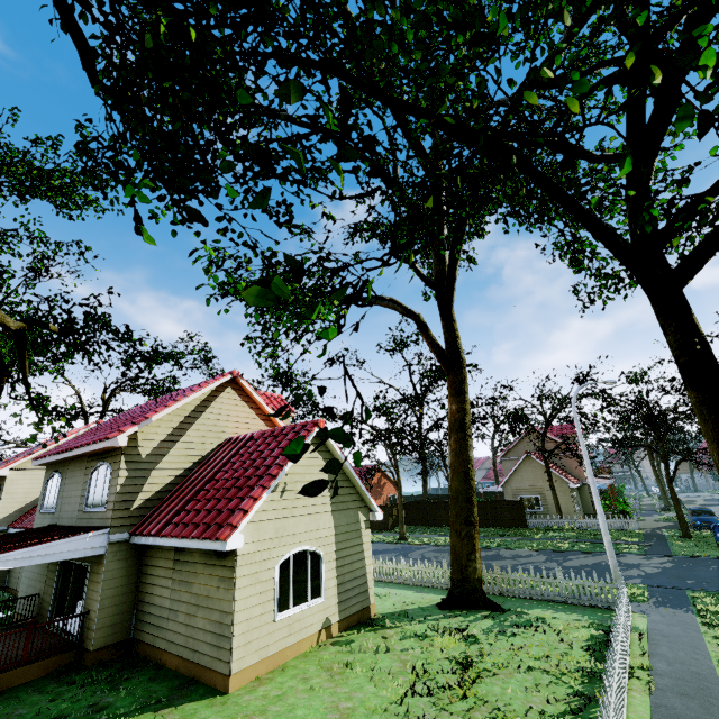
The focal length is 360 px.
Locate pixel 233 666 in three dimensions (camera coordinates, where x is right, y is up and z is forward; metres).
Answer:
(-3.00, -7.28, 8.52)

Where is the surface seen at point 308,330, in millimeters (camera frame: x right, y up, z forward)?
(-1603, 898, 11273)

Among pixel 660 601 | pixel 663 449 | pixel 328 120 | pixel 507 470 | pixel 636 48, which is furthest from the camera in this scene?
pixel 507 470

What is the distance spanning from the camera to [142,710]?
7926 mm

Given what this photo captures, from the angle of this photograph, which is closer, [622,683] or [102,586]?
[622,683]

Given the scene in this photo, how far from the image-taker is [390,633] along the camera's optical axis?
1098cm

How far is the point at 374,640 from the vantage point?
34.9 feet

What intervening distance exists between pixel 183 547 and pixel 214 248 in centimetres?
1005

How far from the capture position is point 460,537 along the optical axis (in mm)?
13719

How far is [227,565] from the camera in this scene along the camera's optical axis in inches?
367

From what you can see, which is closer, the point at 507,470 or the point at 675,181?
the point at 675,181

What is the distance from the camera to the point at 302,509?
11398 millimetres

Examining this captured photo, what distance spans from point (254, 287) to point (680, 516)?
32.7 meters

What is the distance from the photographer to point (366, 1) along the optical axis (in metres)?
4.58

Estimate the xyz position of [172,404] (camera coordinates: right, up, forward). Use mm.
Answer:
(-7077, -1721, 13602)

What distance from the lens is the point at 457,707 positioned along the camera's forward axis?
7348 mm

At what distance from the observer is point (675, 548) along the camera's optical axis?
20.7 metres

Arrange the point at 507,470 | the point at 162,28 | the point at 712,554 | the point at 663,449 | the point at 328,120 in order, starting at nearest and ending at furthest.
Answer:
the point at 328,120, the point at 162,28, the point at 712,554, the point at 663,449, the point at 507,470

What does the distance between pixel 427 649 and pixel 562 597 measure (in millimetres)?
6405

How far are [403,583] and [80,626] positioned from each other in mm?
12413

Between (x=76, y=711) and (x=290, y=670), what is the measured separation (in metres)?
4.70

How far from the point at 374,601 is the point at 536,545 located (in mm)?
16766

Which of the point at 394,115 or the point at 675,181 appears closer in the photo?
the point at 394,115
